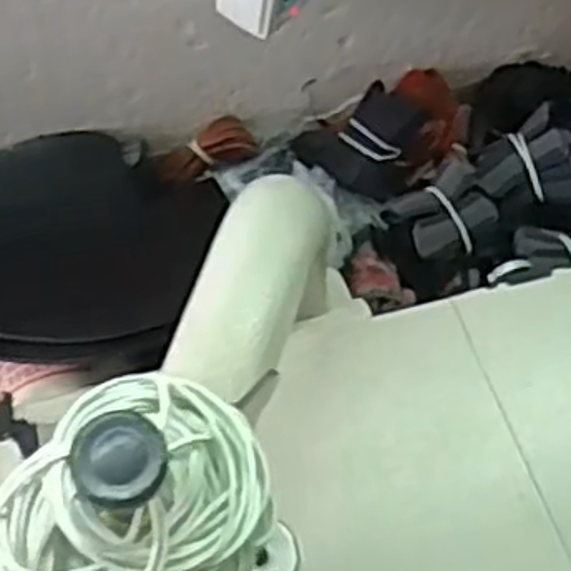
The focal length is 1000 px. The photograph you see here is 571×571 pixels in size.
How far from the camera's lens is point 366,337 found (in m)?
0.502

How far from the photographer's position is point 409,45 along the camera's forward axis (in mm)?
652

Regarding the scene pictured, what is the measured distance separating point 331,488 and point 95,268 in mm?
266

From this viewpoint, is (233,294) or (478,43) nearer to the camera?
(233,294)

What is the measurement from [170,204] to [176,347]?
0.987ft

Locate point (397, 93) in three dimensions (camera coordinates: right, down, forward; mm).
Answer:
(74, -127, 658)

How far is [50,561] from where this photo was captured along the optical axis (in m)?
0.254

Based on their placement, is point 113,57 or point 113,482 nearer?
point 113,482

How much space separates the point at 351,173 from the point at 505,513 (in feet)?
0.855

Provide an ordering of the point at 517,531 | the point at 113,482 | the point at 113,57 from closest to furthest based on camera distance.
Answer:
the point at 113,482 < the point at 517,531 < the point at 113,57

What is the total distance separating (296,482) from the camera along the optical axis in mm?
463

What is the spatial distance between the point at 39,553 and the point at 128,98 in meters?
0.391

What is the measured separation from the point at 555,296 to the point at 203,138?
244 millimetres

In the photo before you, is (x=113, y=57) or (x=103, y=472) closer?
(x=103, y=472)

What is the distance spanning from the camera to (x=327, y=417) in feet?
1.572

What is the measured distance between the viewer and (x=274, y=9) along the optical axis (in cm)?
49.4

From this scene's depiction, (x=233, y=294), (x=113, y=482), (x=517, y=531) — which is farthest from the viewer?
(x=517, y=531)

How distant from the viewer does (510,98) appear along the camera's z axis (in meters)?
0.705

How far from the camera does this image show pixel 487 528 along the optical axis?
1.521 ft

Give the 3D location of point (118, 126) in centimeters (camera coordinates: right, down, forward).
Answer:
(-10.5, -10.0, 61.8)

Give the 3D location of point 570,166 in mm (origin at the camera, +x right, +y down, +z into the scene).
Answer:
(186, -79, 664)

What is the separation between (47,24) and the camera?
51.8 cm
